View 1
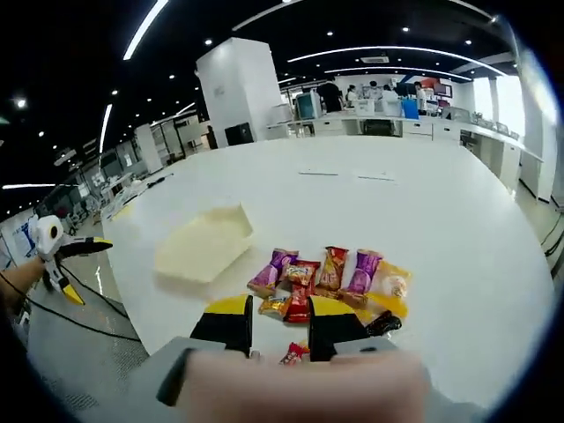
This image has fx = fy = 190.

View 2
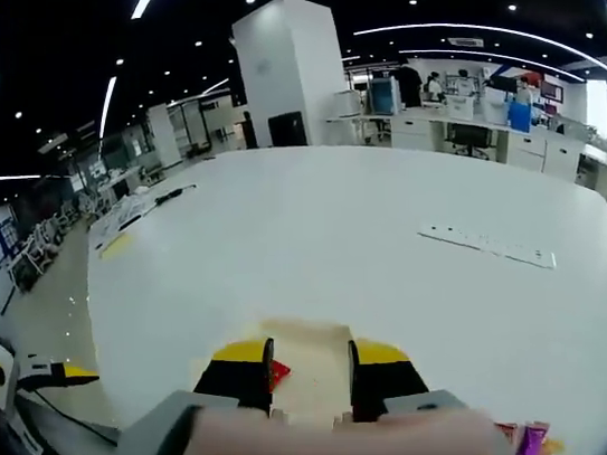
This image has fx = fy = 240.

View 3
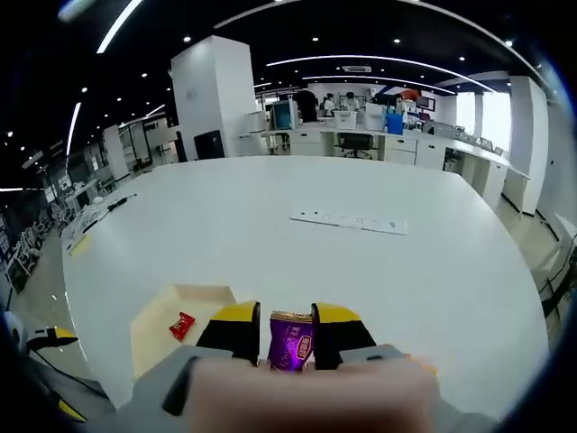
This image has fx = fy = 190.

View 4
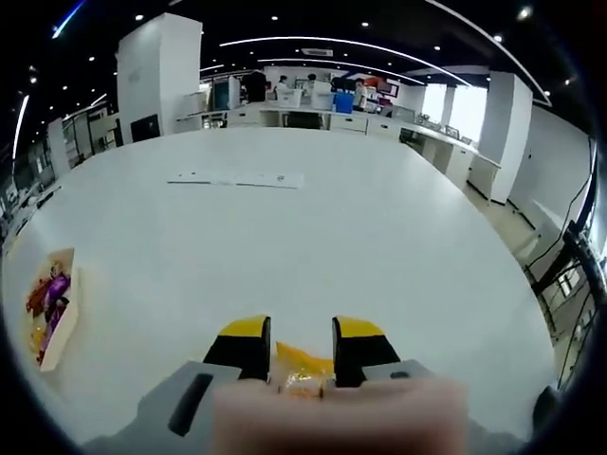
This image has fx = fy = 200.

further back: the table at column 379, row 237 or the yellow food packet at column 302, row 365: the table
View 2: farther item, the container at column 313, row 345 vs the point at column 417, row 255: the point at column 417, row 255
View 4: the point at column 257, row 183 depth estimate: 0.35 m
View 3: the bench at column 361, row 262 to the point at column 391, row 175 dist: 0.52 m
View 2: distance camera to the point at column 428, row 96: 4.43 m
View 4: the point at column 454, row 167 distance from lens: 1.91 m
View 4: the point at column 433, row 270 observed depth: 0.20 m
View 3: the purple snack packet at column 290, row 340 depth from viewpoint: 0.11 m
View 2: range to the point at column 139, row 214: 0.85 m
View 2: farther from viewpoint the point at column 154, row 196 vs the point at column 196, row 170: the point at column 196, row 170
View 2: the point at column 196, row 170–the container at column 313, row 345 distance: 1.45 m
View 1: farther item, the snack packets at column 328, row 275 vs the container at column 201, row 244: the container
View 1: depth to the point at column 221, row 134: 3.19 m
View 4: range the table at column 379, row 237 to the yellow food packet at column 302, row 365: 0.19 m
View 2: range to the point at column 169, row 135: 5.64 m
